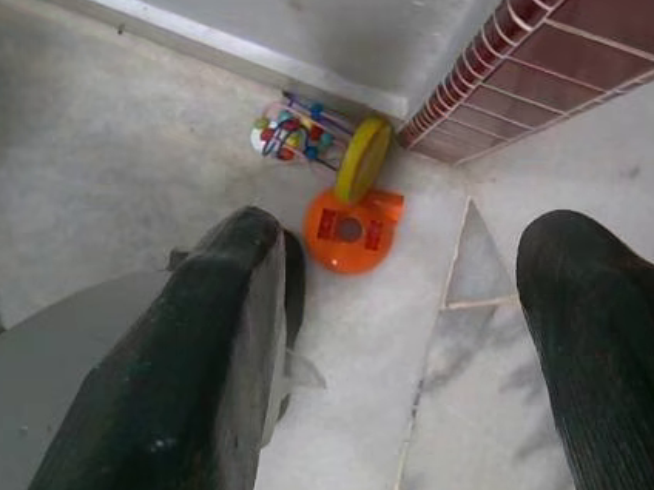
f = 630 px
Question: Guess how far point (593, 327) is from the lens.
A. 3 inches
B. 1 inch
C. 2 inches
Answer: A. 3 inches

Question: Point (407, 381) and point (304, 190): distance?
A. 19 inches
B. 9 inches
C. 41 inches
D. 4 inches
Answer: B. 9 inches

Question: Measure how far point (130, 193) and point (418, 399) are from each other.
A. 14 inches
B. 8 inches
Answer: A. 14 inches

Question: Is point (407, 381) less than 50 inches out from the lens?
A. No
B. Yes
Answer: B. Yes

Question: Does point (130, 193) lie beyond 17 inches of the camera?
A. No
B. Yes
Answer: B. Yes

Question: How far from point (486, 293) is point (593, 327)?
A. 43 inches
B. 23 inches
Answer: B. 23 inches

